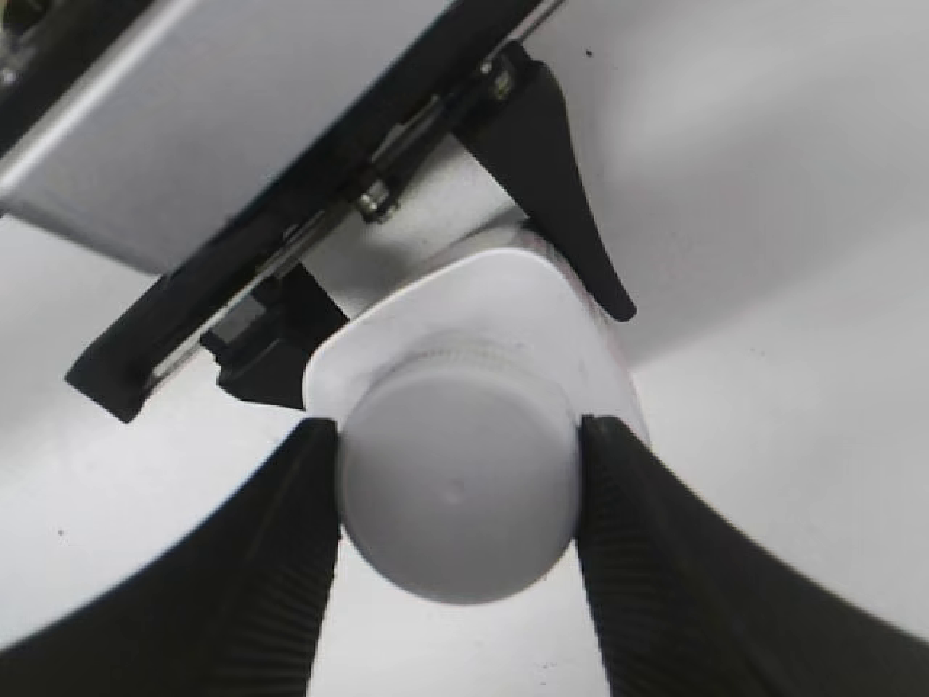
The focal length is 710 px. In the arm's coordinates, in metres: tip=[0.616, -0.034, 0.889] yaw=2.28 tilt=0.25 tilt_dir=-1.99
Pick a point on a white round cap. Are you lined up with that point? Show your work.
White round cap: at (459, 475)
Where the gripper would land: (461, 471)
Offset right in the image ~ 0.001 m
Offset up in the image ~ 0.006 m
Image right, in the arm's axes = (cos(yaw), sin(yaw)) = (cos(2.28), sin(2.28)) = (-0.651, 0.759)
Image up, in the arm's axes = (-sin(yaw), cos(yaw)) = (-0.759, -0.651)
Move = offset right * image right + offset up * image up = 0.001 * (-0.651, 0.759) + 0.006 * (-0.759, -0.651) = (-0.005, -0.003) m
Goal = tip + move = (0.616, -0.034) + (-0.005, -0.003) = (0.611, -0.037) m
Length of the move = sqrt((-0.005)**2 + (-0.003)**2) = 0.006 m
Lined up (within 0.02 m)? 0.006 < 0.02, so yes
